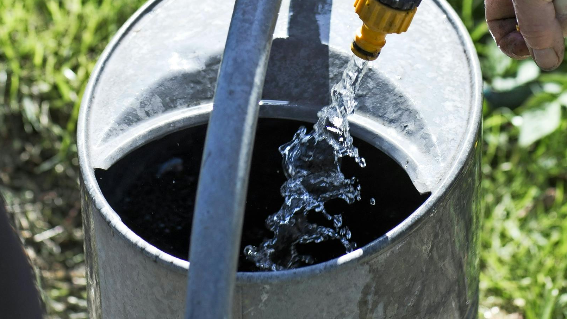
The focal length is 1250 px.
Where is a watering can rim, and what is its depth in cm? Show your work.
Position in the image: (318, 267)
Edges: (80, 158), (480, 127)
Apparent size = √((480 − 80)² + (158 − 127)²) = 401 px
Physical size ≈ 20.7 cm
Distance = focal length × physical size / apparent size = 1250 × 20.7 / 401 = 64.5 cm
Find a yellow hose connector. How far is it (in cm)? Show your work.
Position in the image: (377, 24)
Edges: (360, 57), (387, 5)
Apparent size = √((387 − 360)² + (57 − 5)²) = 59 px
Physical size ≈ 3.1 cm
Distance = focal length × physical size / apparent size = 1250 × 3.1 / 59 = 65.7 cm
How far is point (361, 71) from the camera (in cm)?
70.4
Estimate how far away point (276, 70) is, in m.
0.74
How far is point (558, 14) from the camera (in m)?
0.69
